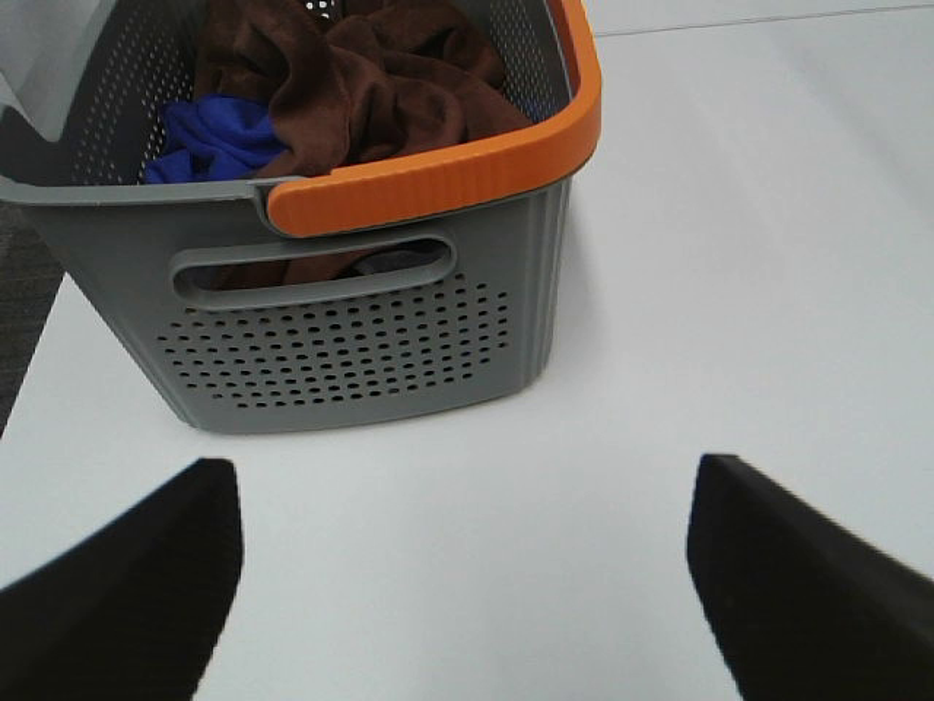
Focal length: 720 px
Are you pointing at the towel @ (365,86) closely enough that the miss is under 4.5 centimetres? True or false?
false
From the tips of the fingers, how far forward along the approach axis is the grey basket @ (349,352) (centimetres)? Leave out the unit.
23.1
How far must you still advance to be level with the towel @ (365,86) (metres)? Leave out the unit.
0.354
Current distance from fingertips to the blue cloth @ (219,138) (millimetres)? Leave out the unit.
406
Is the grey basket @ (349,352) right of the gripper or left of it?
left
